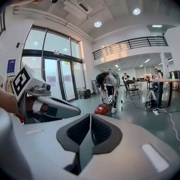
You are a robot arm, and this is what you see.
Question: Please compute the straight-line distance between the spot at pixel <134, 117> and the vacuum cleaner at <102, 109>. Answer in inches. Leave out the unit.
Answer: 33.9

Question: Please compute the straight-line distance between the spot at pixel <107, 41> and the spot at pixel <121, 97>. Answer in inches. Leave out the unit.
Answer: 172.4

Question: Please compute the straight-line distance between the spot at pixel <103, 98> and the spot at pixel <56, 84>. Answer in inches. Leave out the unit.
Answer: 88.3

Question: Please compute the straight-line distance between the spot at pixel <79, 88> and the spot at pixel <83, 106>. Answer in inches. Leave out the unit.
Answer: 61.8

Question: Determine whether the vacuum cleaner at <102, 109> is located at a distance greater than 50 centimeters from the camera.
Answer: yes

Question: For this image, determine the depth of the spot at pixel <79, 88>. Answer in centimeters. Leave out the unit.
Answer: 344.3

